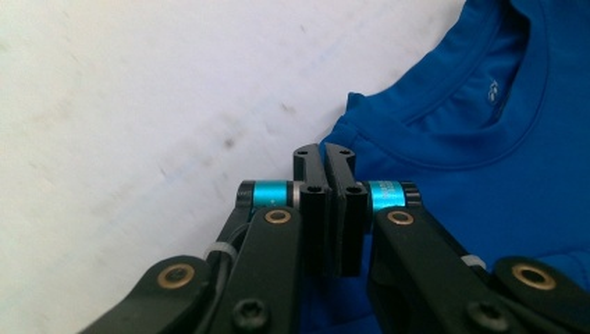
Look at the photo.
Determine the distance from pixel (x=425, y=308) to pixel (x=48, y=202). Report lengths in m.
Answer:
0.134 meters
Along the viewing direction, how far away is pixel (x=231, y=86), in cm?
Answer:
14.7 centimeters
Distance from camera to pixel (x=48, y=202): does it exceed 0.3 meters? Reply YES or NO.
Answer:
NO
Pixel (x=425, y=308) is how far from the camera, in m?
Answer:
0.050 meters
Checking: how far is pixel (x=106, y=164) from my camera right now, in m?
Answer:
0.124 meters
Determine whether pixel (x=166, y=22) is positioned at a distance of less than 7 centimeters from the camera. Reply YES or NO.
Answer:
NO
